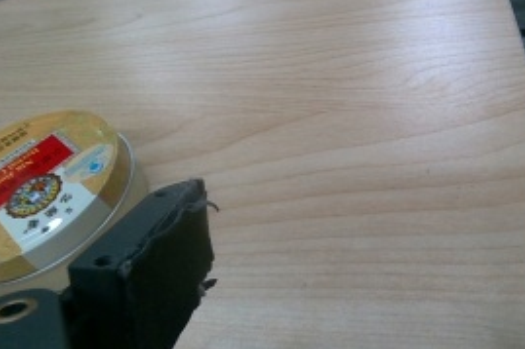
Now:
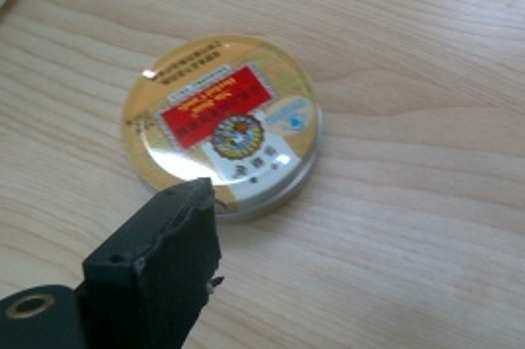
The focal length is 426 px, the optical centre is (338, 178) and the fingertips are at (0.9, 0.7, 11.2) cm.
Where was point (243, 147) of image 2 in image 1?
[38, 202]
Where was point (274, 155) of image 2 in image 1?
[69, 200]
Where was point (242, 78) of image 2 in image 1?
[46, 145]
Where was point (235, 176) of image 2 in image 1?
[26, 231]
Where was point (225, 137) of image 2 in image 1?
[21, 199]
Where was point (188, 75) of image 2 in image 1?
out of view
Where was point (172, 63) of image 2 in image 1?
out of view
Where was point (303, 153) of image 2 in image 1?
[99, 189]
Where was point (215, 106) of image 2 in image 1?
[15, 175]
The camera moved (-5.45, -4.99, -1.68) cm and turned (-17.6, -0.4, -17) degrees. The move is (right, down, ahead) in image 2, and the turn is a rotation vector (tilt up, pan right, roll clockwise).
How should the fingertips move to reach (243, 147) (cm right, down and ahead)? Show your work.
In image 1: (38, 202)
Lens distortion: small
Corrected for the turn = (38, 202) rotated by (17.6, 0.4, 17) degrees = (50, -25)
Disparity in x = 50 - 243 = -193 px
Pixels from centre = 50 - 338 = -288 px
Depth = (focal length * move right - pixels from centre * move ahead) / disparity = (426 * (-5.45) - (-288) * (-1.68)) / (-193) = (-2321.7 - 483.84) / (-193) = -2805.54 / (-193) = 14.5 cm
Right of the camera = (x - centre x) * depth / focal length = (243 - 338) * 14.5 / 426 = -3.2 cm
Down from the camera = (y - centre y) * depth / focal length = (147 - 178) * 14.5 / 426 = -1.1 cm
From the fingertips = (right, down, depth) - fingertips = (-3.2, -1.1, 14.5) - (0.9, 0.7, 11.2) = (-4.1, -1.8, 3.3) cm
Between the fingers? no
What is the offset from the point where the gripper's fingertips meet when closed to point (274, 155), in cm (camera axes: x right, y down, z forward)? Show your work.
In image 1: (69, 200)
Lens distortion: small
Corrected for the turn = (69, 200) rotated by (17.6, 0.4, 17) degrees = (82, -17)
Disparity in x = 82 - 274 = -192 px
Pixels from centre = 82 - 338 = -256 px
Depth = (focal length * move right - pixels from centre * move ahead) / disparity = (426 * (-5.45) - (-256) * (-1.68)) / (-192) = (-2321.7 - 430.08) / (-192) = -2751.78 / (-192) = 14.3 cm
Right of the camera = (x - centre x) * depth / focal length = (274 - 338) * 14.3 / 426 = -2.1 cm
Down from the camera = (y - centre y) * depth / focal length = (155 - 178) * 14.3 / 426 = -0.8 cm
From the fingertips = (right, down, depth) - fingertips = (-2.1, -0.8, 14.3) - (0.9, 0.7, 11.2) = (-3.0, -1.5, 3.1) cm
Between the fingers? no
